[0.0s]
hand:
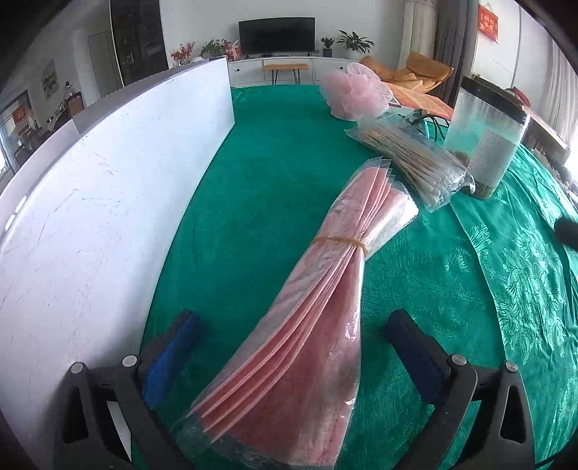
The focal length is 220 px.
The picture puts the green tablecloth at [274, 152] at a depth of 0.225 m.
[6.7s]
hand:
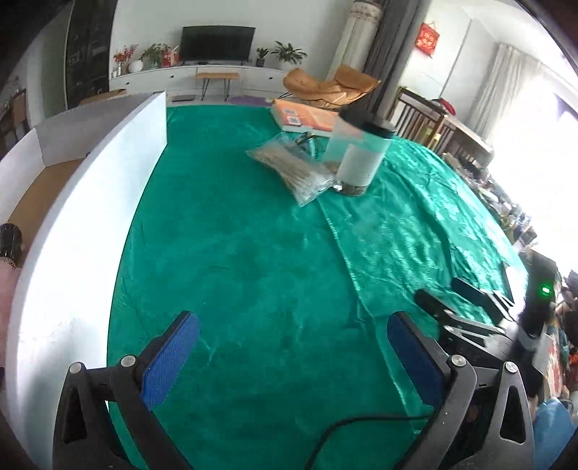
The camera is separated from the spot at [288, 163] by 0.315 m.
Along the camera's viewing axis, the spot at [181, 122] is 0.403 m out.
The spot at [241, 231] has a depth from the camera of 0.254 m.
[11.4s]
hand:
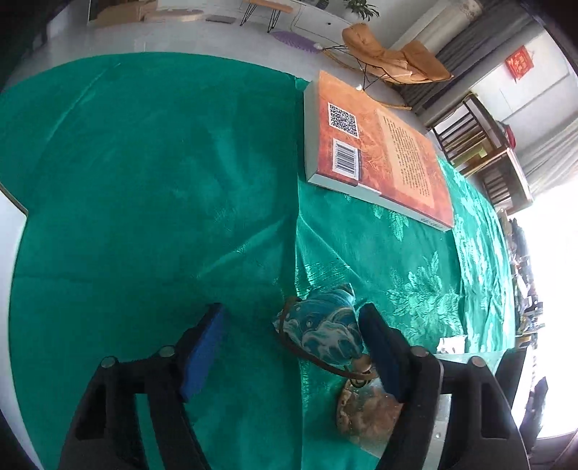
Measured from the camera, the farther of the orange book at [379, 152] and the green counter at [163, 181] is the orange book.
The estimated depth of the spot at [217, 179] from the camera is 0.145 m.
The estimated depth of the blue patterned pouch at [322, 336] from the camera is 0.100 m.
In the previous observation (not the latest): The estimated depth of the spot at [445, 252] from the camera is 0.311 m.
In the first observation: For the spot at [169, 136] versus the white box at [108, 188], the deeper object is the spot at [169, 136].
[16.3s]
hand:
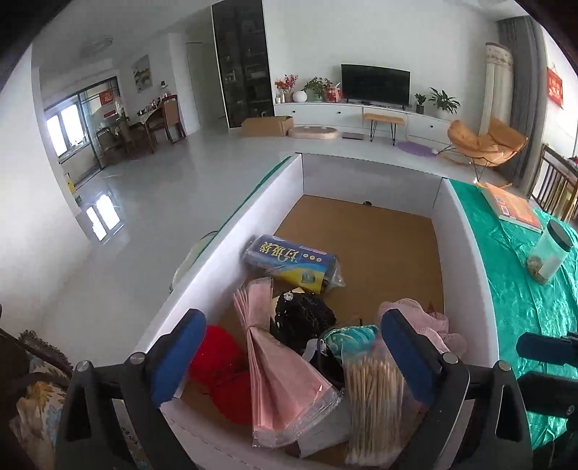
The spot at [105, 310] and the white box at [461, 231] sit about 1.831 m from each other.
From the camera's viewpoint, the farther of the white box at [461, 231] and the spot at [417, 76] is the spot at [417, 76].
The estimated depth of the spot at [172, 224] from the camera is 1.613 m.
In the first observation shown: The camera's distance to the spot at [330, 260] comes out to 0.104 m.
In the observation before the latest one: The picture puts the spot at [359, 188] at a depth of 0.171 m.
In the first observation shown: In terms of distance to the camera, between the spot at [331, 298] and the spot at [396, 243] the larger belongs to the spot at [396, 243].
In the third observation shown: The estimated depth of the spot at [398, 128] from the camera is 0.218 m.
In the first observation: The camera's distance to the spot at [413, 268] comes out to 0.139 m.
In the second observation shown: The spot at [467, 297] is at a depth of 0.215 m.
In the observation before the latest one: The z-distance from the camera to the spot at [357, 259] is 0.166 m.
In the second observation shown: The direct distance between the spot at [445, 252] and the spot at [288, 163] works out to 0.294 m.
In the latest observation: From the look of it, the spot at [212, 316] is 0.274 m from the camera.
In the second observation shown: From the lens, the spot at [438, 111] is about 1.487 m away.
